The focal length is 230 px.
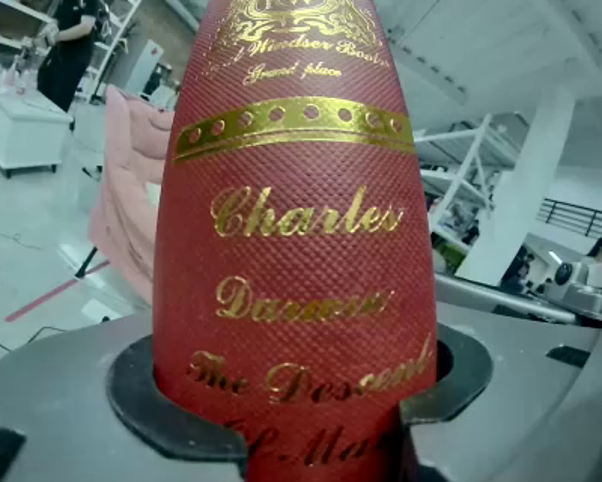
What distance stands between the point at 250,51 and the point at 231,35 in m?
0.014

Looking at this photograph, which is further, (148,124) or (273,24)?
(148,124)

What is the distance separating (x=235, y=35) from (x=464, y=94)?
3819 millimetres

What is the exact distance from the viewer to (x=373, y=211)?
56mm

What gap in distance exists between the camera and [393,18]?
167.5 cm

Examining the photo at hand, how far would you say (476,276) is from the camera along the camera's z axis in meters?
1.619

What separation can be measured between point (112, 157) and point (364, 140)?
86.3cm

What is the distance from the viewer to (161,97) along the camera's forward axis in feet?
10.694

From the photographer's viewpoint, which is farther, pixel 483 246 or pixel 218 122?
pixel 483 246

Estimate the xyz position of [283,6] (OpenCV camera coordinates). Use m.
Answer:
(-0.005, -0.076, 0.050)

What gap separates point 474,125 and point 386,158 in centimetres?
429.4

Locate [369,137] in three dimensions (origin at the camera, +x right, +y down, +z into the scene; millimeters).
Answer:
(19, -27, 56)

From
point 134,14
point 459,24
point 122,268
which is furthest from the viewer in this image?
point 134,14

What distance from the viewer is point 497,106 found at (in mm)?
2180

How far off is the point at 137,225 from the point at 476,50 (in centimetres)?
322.1

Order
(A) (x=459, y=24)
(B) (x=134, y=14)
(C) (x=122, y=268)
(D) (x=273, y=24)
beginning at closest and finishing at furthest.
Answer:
(D) (x=273, y=24), (C) (x=122, y=268), (A) (x=459, y=24), (B) (x=134, y=14)

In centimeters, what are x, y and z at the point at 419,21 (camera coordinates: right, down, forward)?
(132.9, -225.2, 155.6)

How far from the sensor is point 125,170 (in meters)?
0.617

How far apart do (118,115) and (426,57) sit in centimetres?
334.0

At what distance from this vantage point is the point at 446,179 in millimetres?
1741

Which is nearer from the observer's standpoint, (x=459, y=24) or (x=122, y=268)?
(x=122, y=268)

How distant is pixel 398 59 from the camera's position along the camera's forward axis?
7.214 ft

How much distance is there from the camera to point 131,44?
2.450 meters
